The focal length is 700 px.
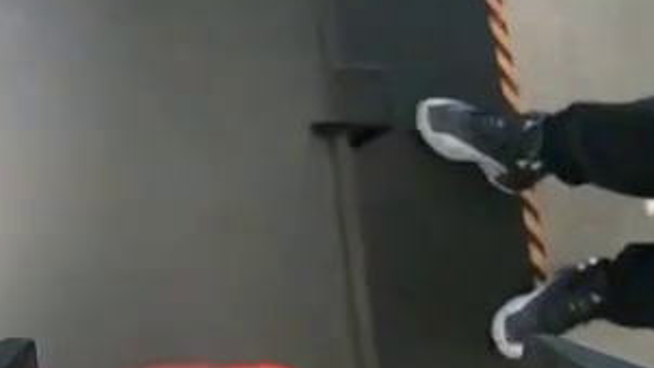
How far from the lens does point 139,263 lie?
0.250 m

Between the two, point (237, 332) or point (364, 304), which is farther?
point (364, 304)

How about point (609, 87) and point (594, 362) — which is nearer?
point (594, 362)

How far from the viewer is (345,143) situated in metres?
0.299

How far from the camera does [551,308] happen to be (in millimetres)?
1222

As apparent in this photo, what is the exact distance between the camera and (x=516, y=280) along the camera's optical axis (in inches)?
52.56

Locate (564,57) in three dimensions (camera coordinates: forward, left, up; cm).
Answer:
(152.0, -46.2, 24.8)

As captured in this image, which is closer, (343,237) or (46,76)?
(46,76)

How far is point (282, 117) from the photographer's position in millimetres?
289

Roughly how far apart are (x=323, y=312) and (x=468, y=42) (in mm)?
1219

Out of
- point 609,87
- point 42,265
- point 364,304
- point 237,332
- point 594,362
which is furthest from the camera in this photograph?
point 609,87

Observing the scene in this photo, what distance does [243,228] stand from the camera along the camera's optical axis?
10.67 inches

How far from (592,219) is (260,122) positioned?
128.0 centimetres

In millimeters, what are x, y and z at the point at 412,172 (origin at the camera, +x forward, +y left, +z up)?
(1292, -145, 18)

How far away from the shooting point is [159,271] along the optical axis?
25.3cm

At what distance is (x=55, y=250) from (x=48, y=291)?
0.59 inches

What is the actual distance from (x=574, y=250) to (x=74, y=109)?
4.249 ft

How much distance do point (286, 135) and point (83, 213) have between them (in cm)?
8.8

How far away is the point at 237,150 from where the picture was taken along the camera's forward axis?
277 millimetres

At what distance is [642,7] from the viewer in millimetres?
1645

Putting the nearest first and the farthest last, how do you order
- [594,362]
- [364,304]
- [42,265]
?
[594,362] → [42,265] → [364,304]

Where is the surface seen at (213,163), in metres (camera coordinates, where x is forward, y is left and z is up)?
(0.272, 0.045, 0.008)

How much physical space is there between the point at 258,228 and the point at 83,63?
3.60 inches
